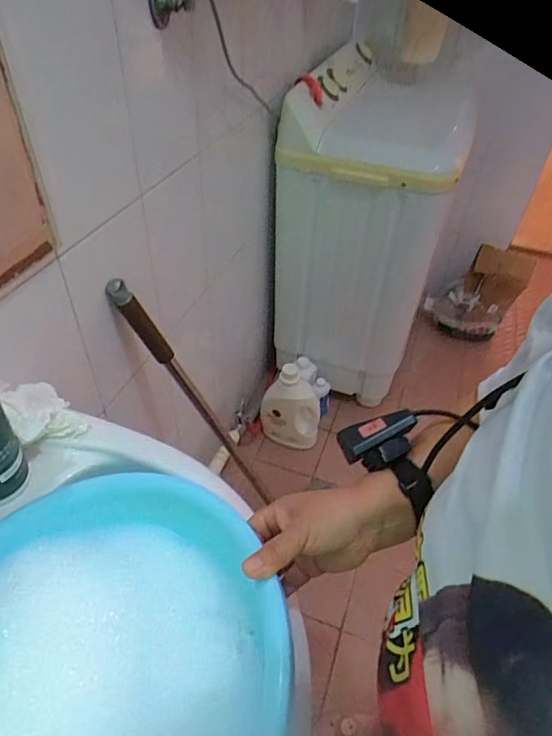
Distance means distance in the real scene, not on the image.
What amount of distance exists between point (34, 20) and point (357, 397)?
137.8 cm

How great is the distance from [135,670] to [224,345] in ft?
3.592

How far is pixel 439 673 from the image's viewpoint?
9.95 inches

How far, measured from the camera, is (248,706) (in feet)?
1.350

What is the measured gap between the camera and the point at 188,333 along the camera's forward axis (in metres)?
1.394

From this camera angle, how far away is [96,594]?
461 millimetres

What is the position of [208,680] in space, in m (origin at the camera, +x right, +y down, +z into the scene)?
(-0.060, 0.277, 0.426)

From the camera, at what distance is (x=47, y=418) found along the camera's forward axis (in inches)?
21.78

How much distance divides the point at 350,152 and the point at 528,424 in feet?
3.599

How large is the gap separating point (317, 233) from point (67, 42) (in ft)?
2.049

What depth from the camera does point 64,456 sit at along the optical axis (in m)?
0.559

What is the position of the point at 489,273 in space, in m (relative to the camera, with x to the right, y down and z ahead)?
(0.783, -0.347, 1.767)

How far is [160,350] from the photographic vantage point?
2.807 feet

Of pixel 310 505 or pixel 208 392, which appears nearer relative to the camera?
pixel 310 505

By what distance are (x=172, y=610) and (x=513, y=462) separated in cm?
35.1

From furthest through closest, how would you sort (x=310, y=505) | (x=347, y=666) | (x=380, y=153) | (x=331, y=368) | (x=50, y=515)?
(x=331, y=368) → (x=380, y=153) → (x=347, y=666) → (x=50, y=515) → (x=310, y=505)

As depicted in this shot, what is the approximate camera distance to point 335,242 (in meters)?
1.212

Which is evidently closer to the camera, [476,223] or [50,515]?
[50,515]

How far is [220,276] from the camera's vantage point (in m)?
1.262

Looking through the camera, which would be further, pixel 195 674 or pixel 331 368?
pixel 331 368

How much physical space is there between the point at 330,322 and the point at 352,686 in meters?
0.954

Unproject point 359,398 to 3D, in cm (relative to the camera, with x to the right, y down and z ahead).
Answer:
(30.5, 11.2, 175.5)

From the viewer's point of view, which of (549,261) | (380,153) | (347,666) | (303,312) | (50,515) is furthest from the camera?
(549,261)
